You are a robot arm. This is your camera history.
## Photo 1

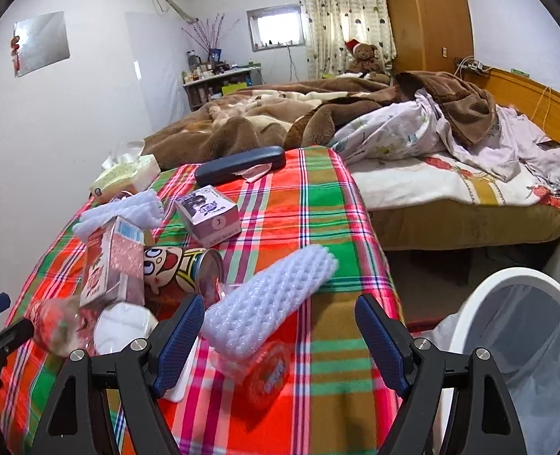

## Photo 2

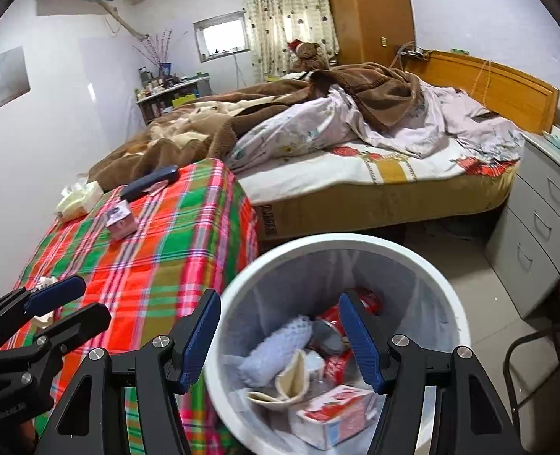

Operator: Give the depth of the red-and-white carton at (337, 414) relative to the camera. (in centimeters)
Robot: Around 14.4 cm.
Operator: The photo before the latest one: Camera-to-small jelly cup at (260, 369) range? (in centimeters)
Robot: Around 10.9 cm.
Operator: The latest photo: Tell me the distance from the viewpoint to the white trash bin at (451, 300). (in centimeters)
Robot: Around 16.9 cm.
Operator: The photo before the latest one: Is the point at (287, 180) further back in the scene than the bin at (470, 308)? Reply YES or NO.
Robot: YES.
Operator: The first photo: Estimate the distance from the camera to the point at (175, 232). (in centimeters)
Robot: Around 27.2 cm.
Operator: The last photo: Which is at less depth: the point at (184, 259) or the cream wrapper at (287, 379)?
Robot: The cream wrapper at (287, 379).
